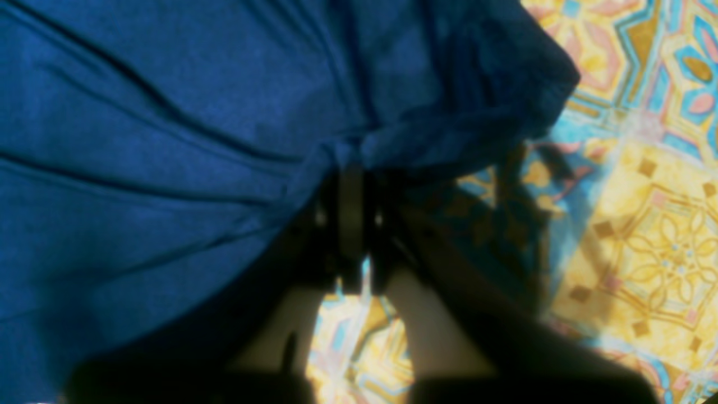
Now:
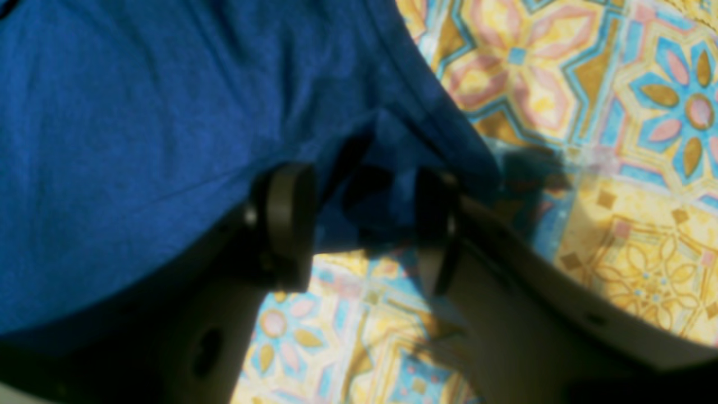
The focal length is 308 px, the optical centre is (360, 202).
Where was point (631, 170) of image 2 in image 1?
[673, 139]
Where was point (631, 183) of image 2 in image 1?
[672, 152]
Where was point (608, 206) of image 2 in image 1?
[648, 175]
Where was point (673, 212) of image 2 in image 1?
[704, 185]
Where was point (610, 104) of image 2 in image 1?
[657, 70]
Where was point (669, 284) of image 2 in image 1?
[694, 257]
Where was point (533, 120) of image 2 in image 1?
[581, 79]
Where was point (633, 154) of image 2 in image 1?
[675, 123]
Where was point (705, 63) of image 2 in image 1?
out of view
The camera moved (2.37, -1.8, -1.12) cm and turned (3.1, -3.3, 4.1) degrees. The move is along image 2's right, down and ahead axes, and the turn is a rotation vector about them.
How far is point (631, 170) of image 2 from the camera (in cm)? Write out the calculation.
Same point in image 1: (673, 139)
Lens distortion: small
Without the rotation = (673, 139) rotated by (-3.1, 3.3, -4.1) degrees = (702, 129)
Shift in x = 702 - 631 = 71 px
Pixels from centre = 702 - 360 = 342 px
Depth = (focal length * move right - pixels from centre * move ahead) / shift = (308 * 2.37 - 342 * (-1.12)) / 71 = (729.96 - (-383.04)) / 71 = 1113 / 71 = 15.7 cm
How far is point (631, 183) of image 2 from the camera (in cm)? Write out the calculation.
Same point in image 1: (672, 152)
Lens distortion: small
Without the rotation = (672, 152) rotated by (-3.1, 3.3, -4.1) degrees = (703, 142)
Shift in x = 703 - 631 = 72 px
Pixels from centre = 703 - 360 = 343 px
Depth = (focal length * move right - pixels from centre * move ahead) / shift = (308 * 2.37 - 343 * (-1.12)) / 72 = (729.96 - (-384.16)) / 72 = 1114.12 / 72 = 15.5 cm
